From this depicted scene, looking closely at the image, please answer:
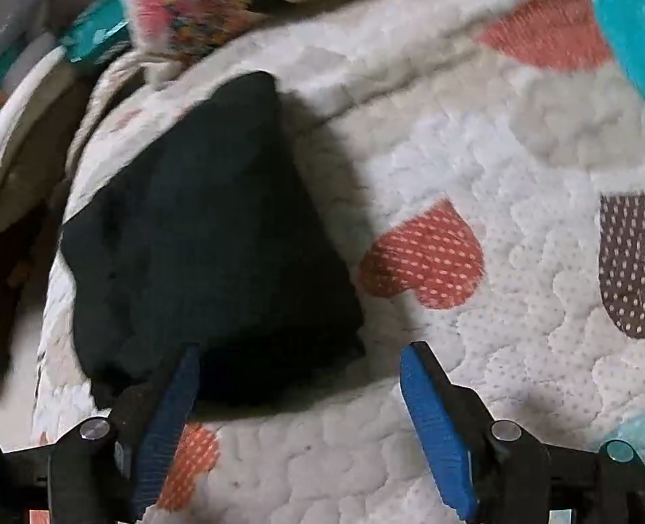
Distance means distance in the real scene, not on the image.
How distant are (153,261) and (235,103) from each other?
0.322 ft

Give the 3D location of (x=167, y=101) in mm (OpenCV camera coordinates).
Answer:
(-154, -160, 371)

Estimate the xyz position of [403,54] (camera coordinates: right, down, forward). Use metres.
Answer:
(0.054, -0.133, 0.241)

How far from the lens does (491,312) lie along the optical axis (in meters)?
0.172

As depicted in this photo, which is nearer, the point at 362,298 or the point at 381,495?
the point at 381,495

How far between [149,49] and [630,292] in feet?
1.528

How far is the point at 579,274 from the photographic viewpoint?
6.21 inches

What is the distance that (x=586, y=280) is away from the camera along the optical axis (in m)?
0.155

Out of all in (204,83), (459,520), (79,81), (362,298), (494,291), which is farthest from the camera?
(79,81)

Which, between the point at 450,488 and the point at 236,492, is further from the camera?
the point at 236,492

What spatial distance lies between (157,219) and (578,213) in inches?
8.34

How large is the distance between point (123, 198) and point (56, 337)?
0.159 m

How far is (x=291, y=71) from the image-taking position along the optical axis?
30.8 centimetres

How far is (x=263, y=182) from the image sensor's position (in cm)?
18.3

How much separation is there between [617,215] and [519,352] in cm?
8.0

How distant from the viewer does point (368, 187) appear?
0.757 feet

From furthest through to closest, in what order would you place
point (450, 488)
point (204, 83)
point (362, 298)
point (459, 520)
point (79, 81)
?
point (79, 81) → point (204, 83) → point (362, 298) → point (459, 520) → point (450, 488)

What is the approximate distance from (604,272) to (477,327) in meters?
0.064

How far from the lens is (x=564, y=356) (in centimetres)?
14.7

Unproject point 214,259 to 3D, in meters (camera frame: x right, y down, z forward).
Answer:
(-0.046, -0.001, 0.172)

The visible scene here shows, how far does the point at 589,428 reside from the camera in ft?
0.424

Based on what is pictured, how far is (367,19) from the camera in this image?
296 mm

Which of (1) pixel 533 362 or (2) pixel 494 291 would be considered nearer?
(1) pixel 533 362
